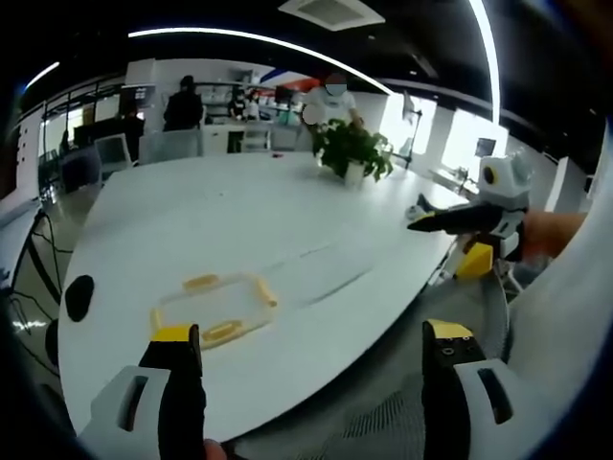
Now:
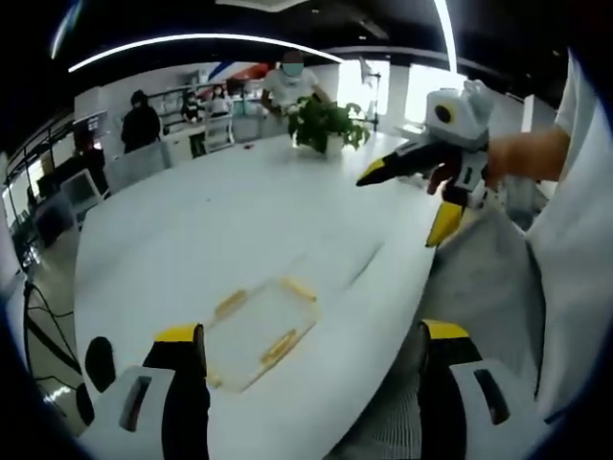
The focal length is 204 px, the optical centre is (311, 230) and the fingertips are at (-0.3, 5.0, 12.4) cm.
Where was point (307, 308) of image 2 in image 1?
[263, 309]
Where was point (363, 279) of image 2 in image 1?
[330, 299]
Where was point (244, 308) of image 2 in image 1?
[212, 292]
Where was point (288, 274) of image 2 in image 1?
[261, 275]
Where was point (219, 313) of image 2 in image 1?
[188, 289]
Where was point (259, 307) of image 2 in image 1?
[224, 294]
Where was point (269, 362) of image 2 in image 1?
[210, 341]
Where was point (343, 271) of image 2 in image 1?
[315, 287]
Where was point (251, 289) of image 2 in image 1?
[223, 277]
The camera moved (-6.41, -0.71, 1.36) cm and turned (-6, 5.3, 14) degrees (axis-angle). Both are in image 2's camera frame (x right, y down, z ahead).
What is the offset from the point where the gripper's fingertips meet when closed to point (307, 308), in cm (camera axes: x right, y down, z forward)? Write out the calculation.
Match in image 1: (263, 309)
Lens distortion: small
Corrected for the turn = (263, 309) rotated by (6, -5.3, -14) degrees = (263, 298)
Shift in x = 263 - 307 = -44 px
Pixels from centre = 263 - 311 = -48 px
Depth = (focal length * move right - pixels from centre * move ahead) / shift = (204 * (-6.41) - (-48) * 1.36) / (-44) = (-1307.64 - (-65.28)) / (-44) = -1242.36 / (-44) = 28.2 cm
Right of the camera: about -0.6 cm
Down from the camera: about 11.2 cm
From the fingertips = (right, down, depth) - fingertips = (-0.6, 11.2, 28.2) - (-0.3, 5.0, 12.4) = (-0.3, 6.2, 15.8) cm
Would closing now pinch that exact spot? no
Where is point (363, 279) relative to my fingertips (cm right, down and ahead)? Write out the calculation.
Match in image 1: (330, 299)
Lens distortion: small
Corrected for the turn = (330, 299) rotated by (6, -5.3, -14) degrees = (324, 272)
Shift in x = 324 - 363 = -39 px
Pixels from centre = 324 - 311 = 13 px
Depth = (focal length * move right - pixels from centre * move ahead) / shift = (204 * (-6.41) - 13 * 1.36) / (-39) = (-1307.64 - 17.68) / (-39) = -1325.32 / (-39) = 34.0 cm
Right of the camera: about 9.0 cm
Down from the camera: about 8.4 cm
From the fingertips = (right, down, depth) - fingertips = (9.0, 8.4, 34.0) - (-0.3, 5.0, 12.4) = (9.3, 3.4, 21.6) cm
Would closing now pinch that exact spot? no
